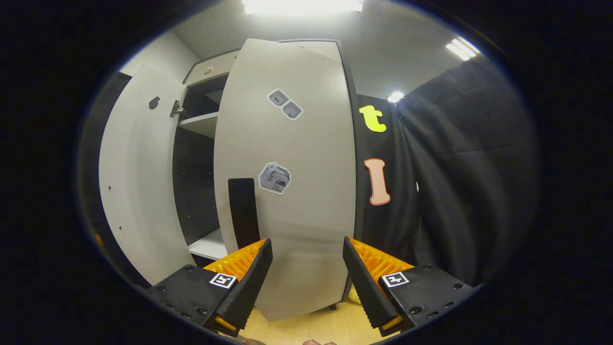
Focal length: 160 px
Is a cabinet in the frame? Yes
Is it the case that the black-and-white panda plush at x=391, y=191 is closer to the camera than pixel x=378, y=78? I don't see any black-and-white panda plush in this image.
